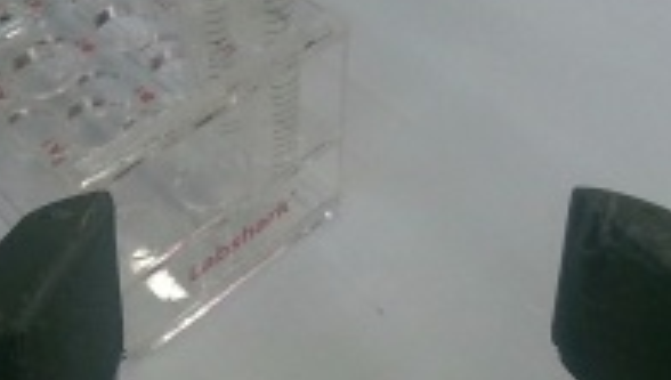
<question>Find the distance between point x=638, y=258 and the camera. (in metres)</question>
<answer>It's about 0.086 m away.</answer>
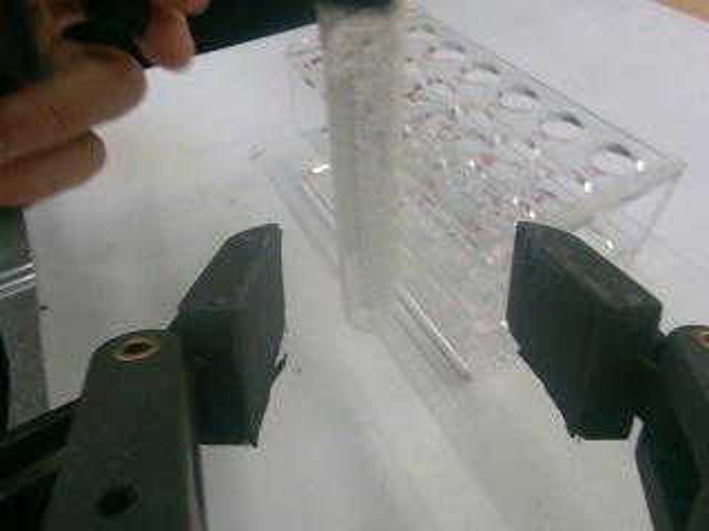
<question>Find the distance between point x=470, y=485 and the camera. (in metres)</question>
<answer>It's about 0.163 m away.</answer>
